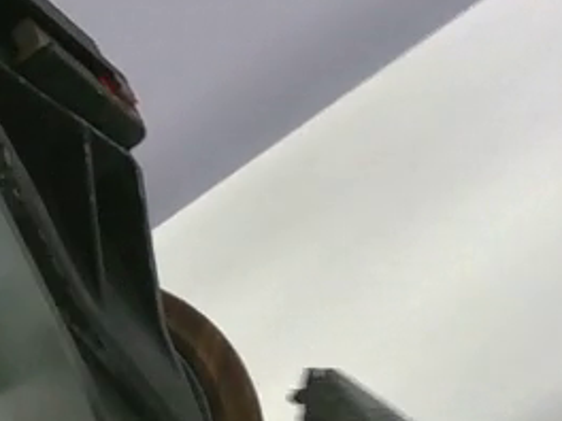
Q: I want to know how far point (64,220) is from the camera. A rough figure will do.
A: About 220 mm.
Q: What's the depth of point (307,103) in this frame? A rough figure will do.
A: About 768 mm.
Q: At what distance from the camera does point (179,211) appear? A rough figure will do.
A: About 710 mm.
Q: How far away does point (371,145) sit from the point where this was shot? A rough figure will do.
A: About 655 mm.
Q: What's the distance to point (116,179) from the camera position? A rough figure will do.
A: About 242 mm.
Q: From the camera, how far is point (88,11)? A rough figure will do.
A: About 661 mm.
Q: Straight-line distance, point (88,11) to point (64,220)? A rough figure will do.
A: About 473 mm.
